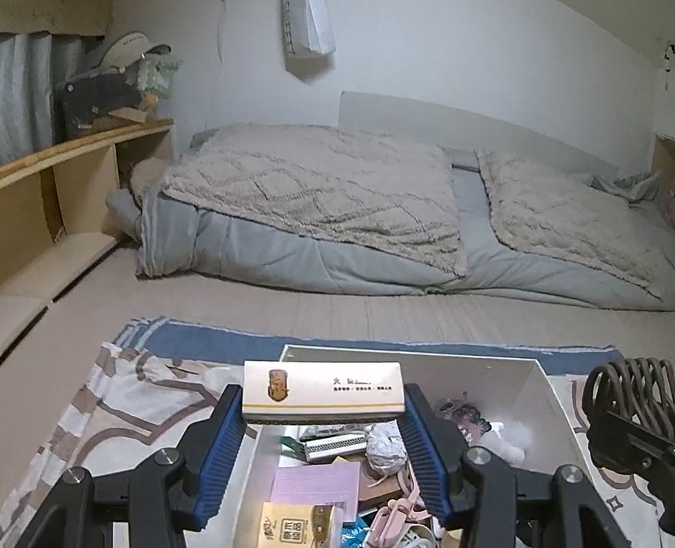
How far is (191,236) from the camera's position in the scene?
2.071ft

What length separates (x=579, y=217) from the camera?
0.746 m

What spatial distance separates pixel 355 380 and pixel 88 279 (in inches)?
29.71

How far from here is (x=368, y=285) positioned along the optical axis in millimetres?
688

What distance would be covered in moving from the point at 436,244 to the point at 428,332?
0.213 metres

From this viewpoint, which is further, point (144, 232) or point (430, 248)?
point (430, 248)

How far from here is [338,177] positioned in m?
0.755

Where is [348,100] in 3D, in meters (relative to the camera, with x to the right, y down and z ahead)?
(0.041, -0.546, 0.944)

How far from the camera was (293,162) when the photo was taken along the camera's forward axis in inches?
29.21

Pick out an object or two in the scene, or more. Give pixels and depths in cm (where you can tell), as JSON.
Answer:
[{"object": "bed", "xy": [376, 241], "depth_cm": 70.1}, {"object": "white bag", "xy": [306, 19]}, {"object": "cap", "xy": [131, 49]}]

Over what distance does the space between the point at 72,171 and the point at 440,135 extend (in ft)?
3.621

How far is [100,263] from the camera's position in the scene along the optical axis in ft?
2.196

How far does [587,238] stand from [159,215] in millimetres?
1056

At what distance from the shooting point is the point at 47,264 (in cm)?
60.6

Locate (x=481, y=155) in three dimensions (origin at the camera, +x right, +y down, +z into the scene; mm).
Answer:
(456, -382, 937)

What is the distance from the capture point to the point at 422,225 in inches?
27.94

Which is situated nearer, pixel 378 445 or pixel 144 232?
pixel 378 445

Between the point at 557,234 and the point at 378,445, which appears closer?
the point at 378,445
